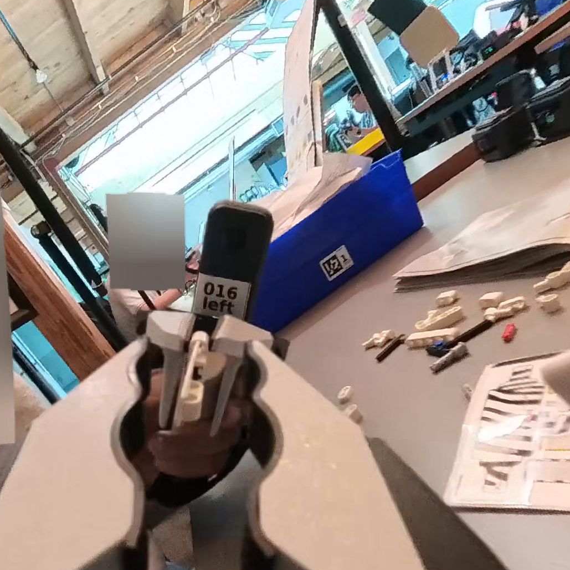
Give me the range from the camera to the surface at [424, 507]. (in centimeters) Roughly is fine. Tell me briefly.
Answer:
Around 8 cm.
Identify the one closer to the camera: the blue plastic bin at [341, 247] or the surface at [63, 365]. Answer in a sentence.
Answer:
That's the blue plastic bin at [341, 247].
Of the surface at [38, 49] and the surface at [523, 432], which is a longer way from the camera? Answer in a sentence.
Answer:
The surface at [38, 49] is the more distant one.
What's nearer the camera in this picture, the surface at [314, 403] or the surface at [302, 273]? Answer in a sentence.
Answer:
The closer one is the surface at [314, 403].
